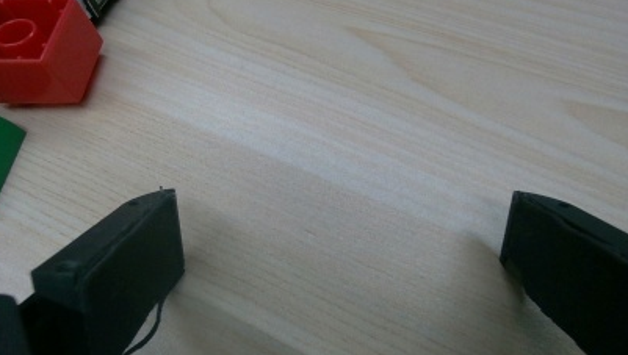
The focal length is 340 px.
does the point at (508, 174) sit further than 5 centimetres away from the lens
yes
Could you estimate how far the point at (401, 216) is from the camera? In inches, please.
approx. 4.1 inches
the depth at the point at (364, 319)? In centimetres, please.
approx. 9.0 centimetres
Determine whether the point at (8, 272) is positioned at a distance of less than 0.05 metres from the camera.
no
